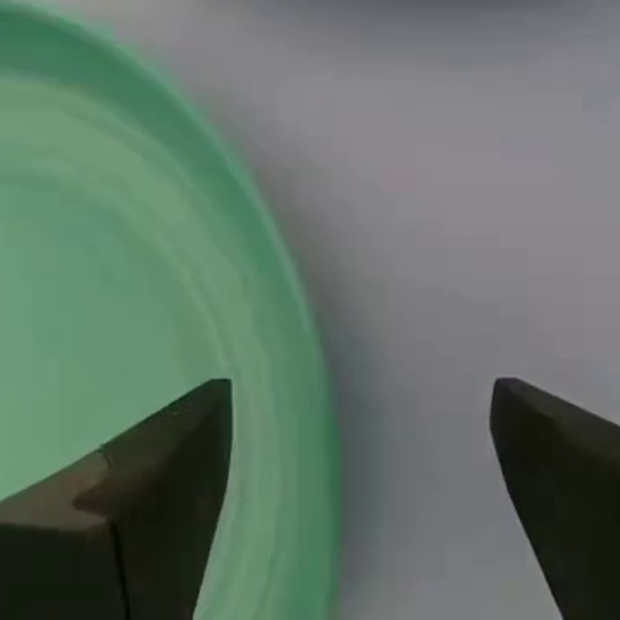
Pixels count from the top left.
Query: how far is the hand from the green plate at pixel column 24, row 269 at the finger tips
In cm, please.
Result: My estimate: 12.5 centimetres.
